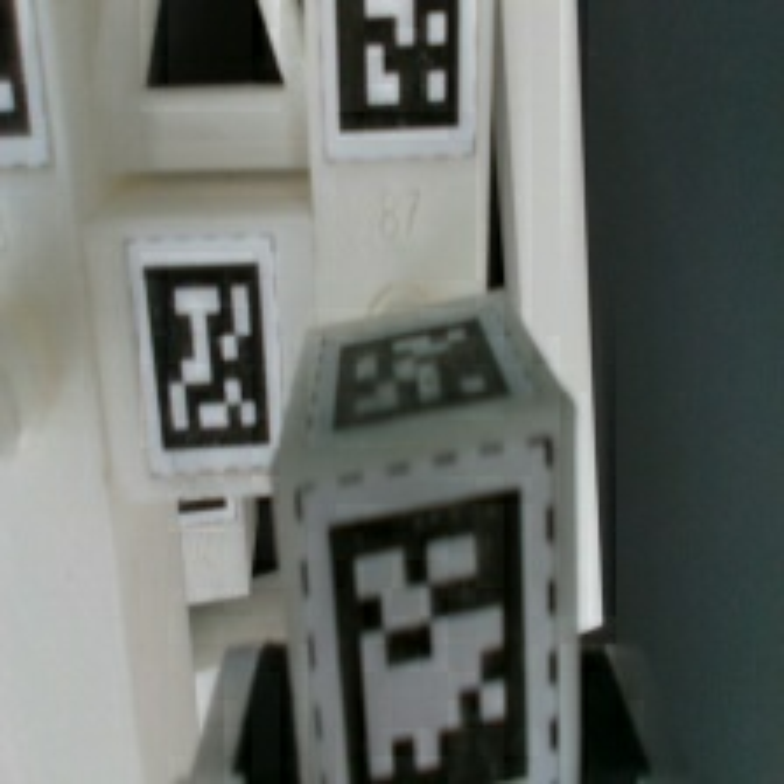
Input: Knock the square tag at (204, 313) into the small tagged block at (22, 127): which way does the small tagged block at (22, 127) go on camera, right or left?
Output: Left
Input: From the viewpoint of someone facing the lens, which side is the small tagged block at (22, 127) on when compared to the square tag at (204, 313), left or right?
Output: Right
